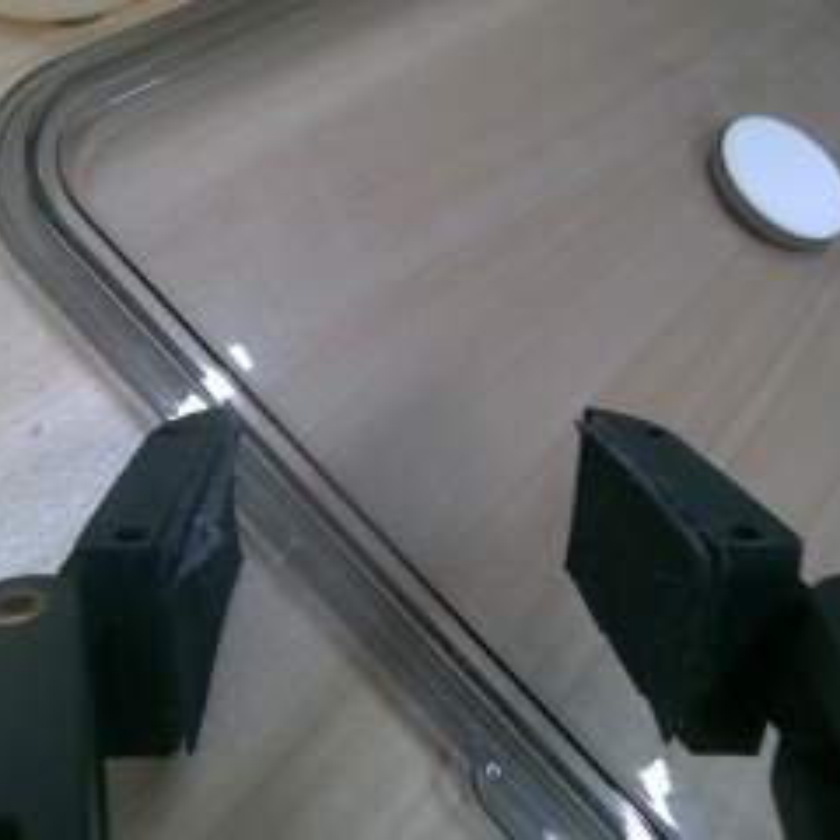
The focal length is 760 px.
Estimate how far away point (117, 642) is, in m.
0.07
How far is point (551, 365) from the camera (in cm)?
14.4
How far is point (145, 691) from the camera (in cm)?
7.1
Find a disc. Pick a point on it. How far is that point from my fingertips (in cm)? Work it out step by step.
Where the fingertips would meet: at (397, 470), depth ≈ 11.4 cm
Disc: at (785, 176), depth ≈ 17.9 cm
Ahead = object depth - fingertip depth = 17.9 - 11.4 = 6.5 cm
Right of the fingertips ≈ 9.8 cm
Down from the fingertips ≈ -6.5 cm
Straight-line distance = sqrt(ahead^2 + right^2 + down^2) = sqrt(6.5^2 + 9.8^2 + (-6.5)^2) = 13.4 cm
